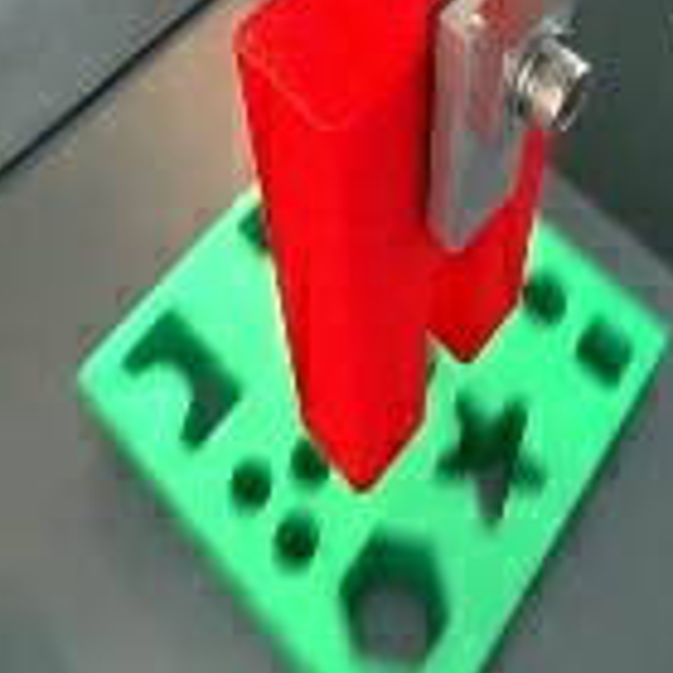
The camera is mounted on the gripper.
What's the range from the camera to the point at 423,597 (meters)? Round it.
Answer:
around 0.40 meters
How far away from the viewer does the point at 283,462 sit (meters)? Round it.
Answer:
around 0.39 meters
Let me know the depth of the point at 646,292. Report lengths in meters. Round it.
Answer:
around 0.48 meters
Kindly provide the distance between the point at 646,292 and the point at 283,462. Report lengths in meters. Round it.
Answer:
around 0.25 meters
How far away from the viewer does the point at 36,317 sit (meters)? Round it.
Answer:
around 0.48 meters
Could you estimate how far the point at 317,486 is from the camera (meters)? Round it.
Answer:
around 0.41 meters
